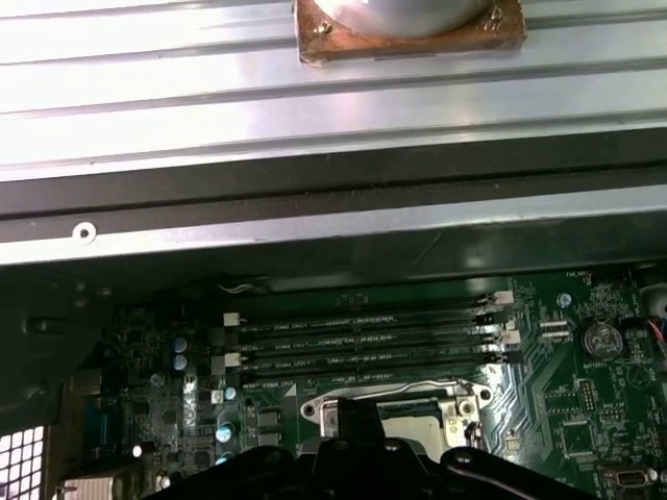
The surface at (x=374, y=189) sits 9 centimetres from the camera.
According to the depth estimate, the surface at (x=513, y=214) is 9 centimetres from the camera.
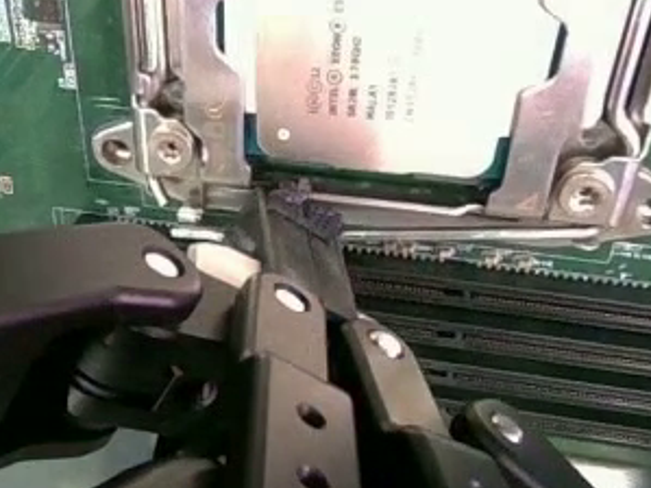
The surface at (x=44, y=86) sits 15 centimetres from the camera.
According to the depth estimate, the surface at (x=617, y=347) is 17 centimetres from the camera.
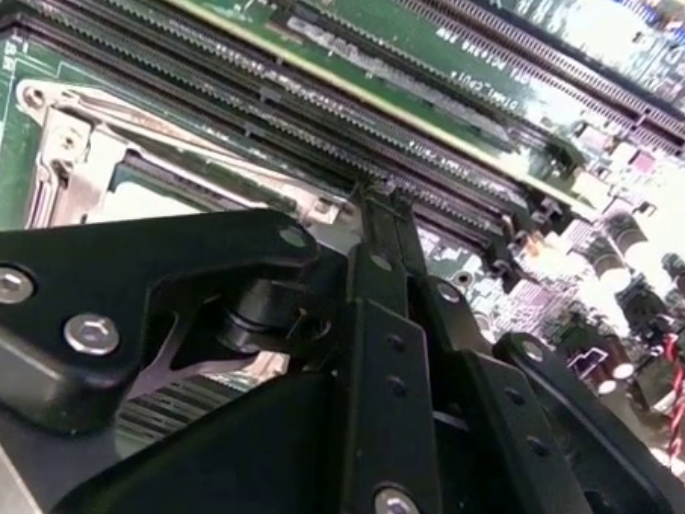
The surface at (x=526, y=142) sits 14 centimetres from the camera.
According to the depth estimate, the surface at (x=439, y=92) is 14 centimetres from the camera.
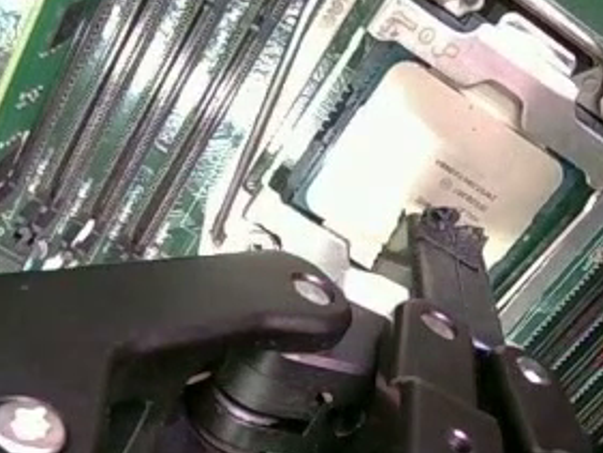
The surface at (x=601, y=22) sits 17 centimetres from the camera.
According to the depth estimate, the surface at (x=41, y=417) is 7 centimetres from the camera.
